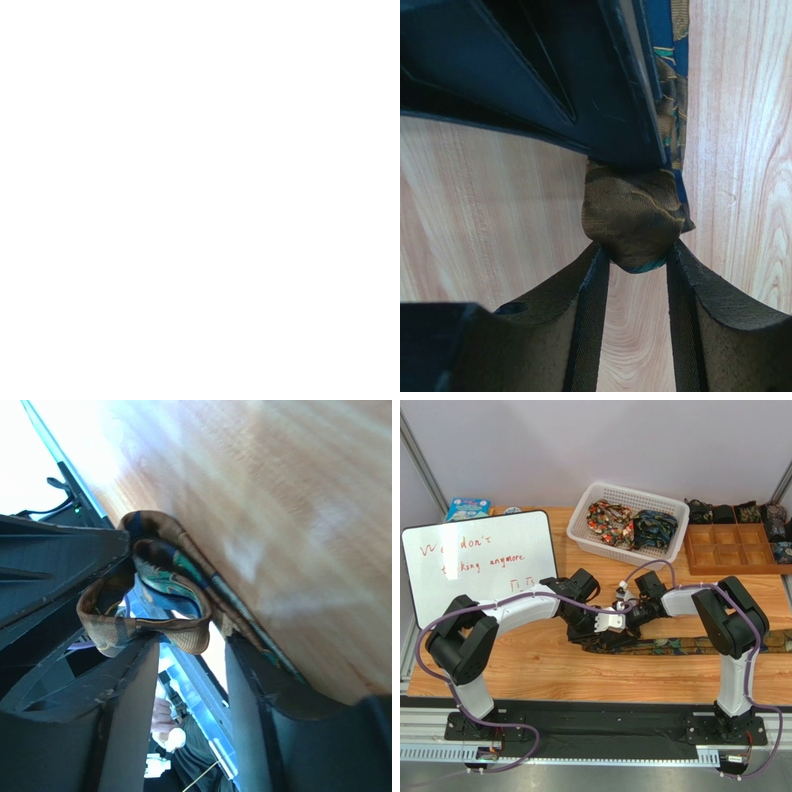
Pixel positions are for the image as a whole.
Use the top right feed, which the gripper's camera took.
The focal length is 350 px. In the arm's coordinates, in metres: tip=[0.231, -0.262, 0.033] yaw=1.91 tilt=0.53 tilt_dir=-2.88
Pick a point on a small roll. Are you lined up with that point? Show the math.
Small roll: pixel (630, 214)
Where the gripper would land: (638, 244)
Offset right in the image ≈ -0.004 m
Offset up in the image ≈ 0.023 m
Image right, in the arm's axes = (cos(yaw), sin(yaw)) = (cos(1.91), sin(1.91)) = (-0.333, 0.943)
Image up, in the arm's axes = (-sin(yaw), cos(yaw)) = (-0.943, -0.333)
Move = offset right * image right + offset up * image up = -0.004 * (-0.333, 0.943) + 0.023 * (-0.943, -0.333) = (-0.020, -0.011) m
Target = tip + move = (0.231, -0.262) + (-0.020, -0.011) = (0.211, -0.273) m
Distance to move = sqrt((-0.020)^2 + (-0.011)^2) = 0.023 m
Lined up (within 0.02 m)? 0.023 >= 0.02, so no
